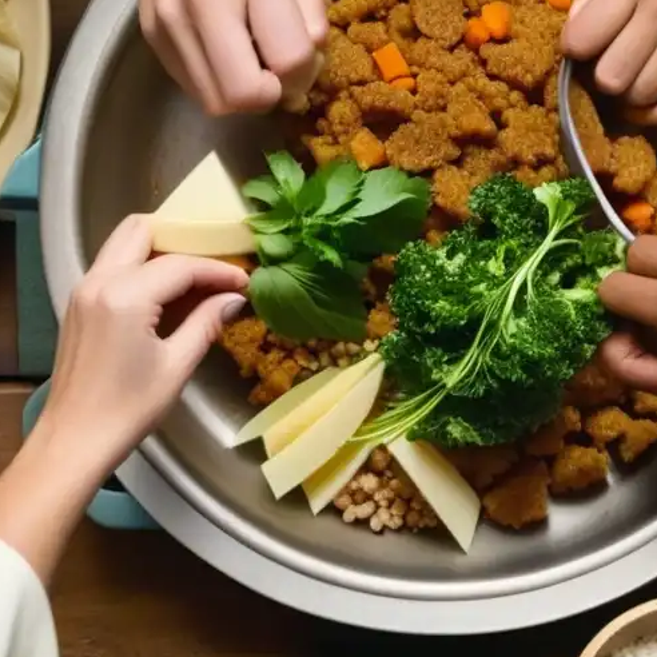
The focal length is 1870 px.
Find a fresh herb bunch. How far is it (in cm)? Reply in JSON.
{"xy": [497, 315], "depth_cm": 93.4}
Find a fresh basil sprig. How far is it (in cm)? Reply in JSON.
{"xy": [326, 241], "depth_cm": 95.8}
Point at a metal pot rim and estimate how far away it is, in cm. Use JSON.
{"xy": [246, 536], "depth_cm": 96.7}
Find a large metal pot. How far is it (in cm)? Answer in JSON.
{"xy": [164, 140], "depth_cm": 104.8}
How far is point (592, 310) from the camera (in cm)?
93.7
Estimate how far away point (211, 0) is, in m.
0.92
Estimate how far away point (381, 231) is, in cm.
95.9
